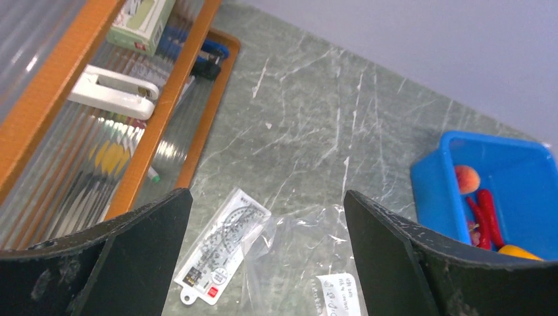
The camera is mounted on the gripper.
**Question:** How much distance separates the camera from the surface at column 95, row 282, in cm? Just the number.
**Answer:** 7.2

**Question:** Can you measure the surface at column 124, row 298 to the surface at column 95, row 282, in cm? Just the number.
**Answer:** 1.8

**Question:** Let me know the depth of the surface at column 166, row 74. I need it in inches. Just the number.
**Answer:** 14.5

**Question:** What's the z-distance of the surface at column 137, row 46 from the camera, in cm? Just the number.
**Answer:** 34.7

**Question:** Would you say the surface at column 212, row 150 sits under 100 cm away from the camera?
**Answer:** Yes

